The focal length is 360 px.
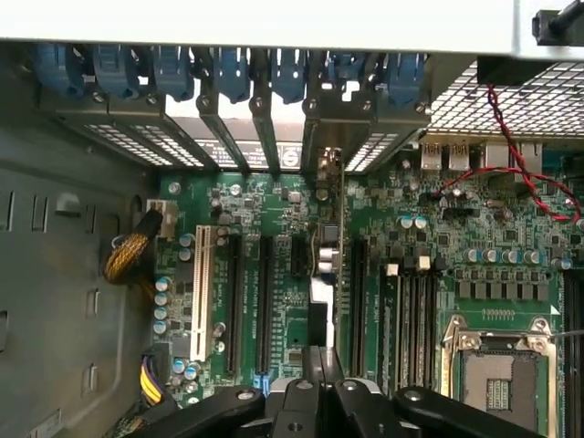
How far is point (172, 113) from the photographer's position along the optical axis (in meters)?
0.14

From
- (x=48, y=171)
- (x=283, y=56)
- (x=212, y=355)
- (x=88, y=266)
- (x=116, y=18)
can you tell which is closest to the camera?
(x=116, y=18)

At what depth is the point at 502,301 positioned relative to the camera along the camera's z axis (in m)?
0.24

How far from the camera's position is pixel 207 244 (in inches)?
9.07

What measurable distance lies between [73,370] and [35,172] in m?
0.09

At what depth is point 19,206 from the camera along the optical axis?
5.14 inches

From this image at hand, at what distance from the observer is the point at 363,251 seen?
0.24 m

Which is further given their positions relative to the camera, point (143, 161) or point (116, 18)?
point (143, 161)

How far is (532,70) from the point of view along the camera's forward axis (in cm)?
10.7

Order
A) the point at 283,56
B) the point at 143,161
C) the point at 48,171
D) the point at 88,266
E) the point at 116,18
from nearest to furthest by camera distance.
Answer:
the point at 116,18, the point at 283,56, the point at 48,171, the point at 88,266, the point at 143,161

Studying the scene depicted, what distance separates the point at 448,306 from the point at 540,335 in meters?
0.06

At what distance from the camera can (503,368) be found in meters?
0.23

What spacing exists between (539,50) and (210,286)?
0.20m

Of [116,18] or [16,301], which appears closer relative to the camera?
[116,18]

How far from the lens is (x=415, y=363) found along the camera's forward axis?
23.6 centimetres

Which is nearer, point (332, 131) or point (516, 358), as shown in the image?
point (332, 131)

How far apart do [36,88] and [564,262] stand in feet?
1.00

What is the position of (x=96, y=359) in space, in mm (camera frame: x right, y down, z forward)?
(-102, 72, 187)

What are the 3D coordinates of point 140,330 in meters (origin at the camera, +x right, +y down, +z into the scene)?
(-0.098, 0.070, 0.233)

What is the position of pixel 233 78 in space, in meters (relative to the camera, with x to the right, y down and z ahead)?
(-0.020, -0.050, 0.124)

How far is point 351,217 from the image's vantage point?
24.4 centimetres

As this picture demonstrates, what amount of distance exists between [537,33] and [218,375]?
0.24m

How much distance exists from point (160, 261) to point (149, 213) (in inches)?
2.27
